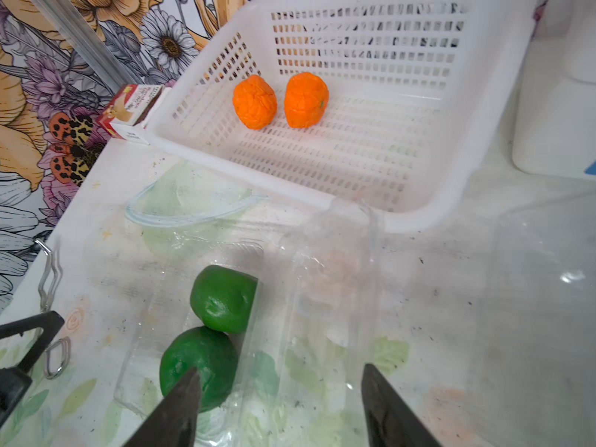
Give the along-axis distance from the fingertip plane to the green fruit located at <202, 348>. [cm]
The green fruit located at <202, 348>: 9.6 cm.
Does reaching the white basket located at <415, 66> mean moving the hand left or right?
Right, no doubt.
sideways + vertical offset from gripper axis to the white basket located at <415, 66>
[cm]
Move the gripper 16.7 cm right and 12.2 cm up.
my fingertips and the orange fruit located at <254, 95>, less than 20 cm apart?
No.
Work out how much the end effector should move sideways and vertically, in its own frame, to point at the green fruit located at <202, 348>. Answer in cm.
To line the gripper up with the green fruit located at <202, 348> in its own frame, it should move 7.1 cm left and 10.1 cm down.
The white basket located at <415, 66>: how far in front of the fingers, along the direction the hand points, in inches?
Around 12.0 in to go.
